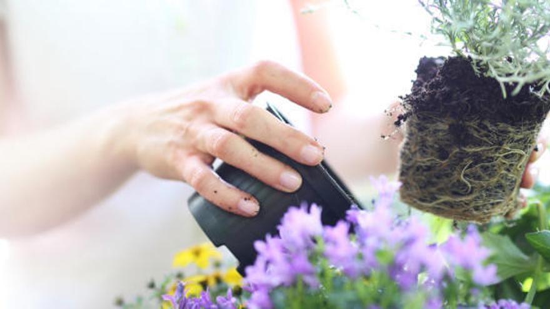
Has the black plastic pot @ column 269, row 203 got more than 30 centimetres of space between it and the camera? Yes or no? Yes.
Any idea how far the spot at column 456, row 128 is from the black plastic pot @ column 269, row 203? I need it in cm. 13.4 centimetres.
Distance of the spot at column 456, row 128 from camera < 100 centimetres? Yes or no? Yes.
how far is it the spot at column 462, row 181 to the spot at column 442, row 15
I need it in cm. 12.0 centimetres.
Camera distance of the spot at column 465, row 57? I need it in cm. 57.1 centimetres.
